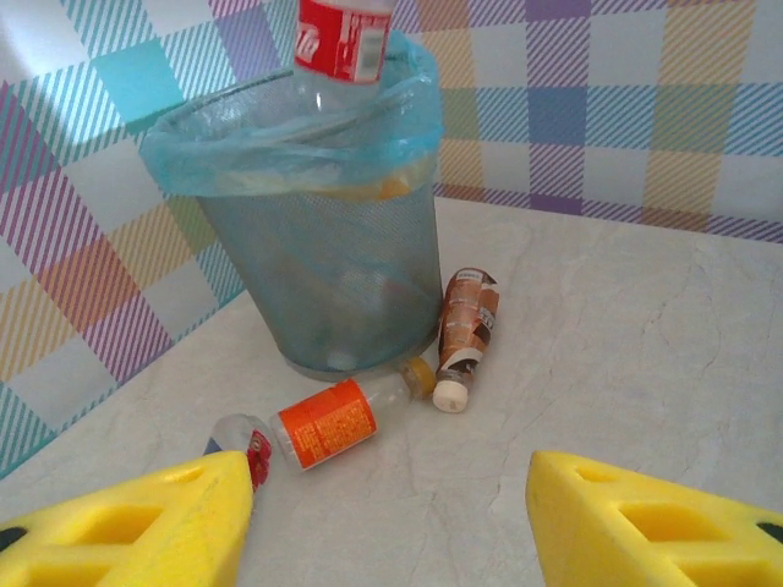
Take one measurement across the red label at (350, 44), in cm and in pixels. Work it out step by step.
Actual size ≈ 6.0 cm
Edge pixels: (297, 35), (384, 50)
Apparent size = sqrt((384 - 297)^2 + (50 - 35)^2) = 88 px
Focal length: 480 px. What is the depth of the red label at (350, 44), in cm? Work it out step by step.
Depth = focal length * actual size / apparent size = 480 * 6.0 / 88 = 32.7 cm
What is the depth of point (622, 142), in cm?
68.2
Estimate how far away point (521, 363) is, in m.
0.50
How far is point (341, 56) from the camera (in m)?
0.33
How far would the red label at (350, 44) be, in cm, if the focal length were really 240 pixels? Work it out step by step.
Depth = focal length * actual size / apparent size = 240 * 6.0 / 88 = 16.4 cm
